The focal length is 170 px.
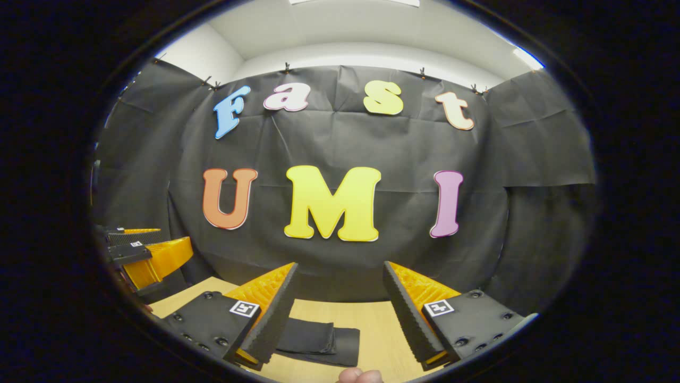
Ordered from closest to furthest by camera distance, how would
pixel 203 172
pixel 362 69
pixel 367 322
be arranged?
pixel 367 322 < pixel 203 172 < pixel 362 69

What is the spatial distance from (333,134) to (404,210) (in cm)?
40.9

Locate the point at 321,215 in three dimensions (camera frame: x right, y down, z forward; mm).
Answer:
(-69, 76, 581)

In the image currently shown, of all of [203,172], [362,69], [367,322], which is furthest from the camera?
[362,69]

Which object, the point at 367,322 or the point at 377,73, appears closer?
the point at 367,322

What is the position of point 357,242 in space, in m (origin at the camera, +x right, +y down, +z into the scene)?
(0.057, 0.183, 0.574)

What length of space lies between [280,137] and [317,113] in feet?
0.616

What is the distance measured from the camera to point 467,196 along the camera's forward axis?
581 millimetres

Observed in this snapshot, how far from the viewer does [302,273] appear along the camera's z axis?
0.574 m

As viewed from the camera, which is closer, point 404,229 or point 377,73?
point 404,229

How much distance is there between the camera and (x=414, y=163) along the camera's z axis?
597 mm

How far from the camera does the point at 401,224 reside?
0.575 m

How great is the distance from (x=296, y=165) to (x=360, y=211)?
29.6 cm

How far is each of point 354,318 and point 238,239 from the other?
0.573 meters

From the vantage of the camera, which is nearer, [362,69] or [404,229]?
[404,229]

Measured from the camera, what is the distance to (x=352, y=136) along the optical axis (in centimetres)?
60.7

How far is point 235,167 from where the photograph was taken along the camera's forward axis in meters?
0.587

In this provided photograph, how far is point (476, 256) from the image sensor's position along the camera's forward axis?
569 mm

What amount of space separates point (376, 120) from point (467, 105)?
61.0 centimetres

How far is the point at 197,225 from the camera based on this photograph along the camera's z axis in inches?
21.19

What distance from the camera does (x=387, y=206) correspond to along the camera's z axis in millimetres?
581

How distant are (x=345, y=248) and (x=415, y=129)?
1.995 ft

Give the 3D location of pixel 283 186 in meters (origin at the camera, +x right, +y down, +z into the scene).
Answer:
(-0.206, -0.038, 0.590)
